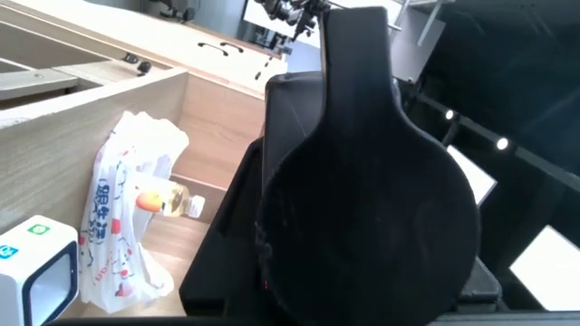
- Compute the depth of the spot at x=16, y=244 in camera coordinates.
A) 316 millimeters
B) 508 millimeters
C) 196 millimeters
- A)
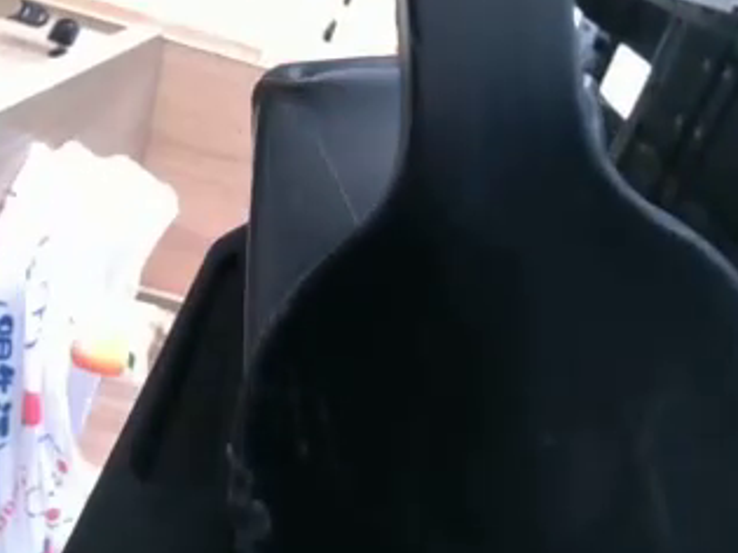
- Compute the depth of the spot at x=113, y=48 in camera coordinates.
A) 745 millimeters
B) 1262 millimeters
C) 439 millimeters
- A)
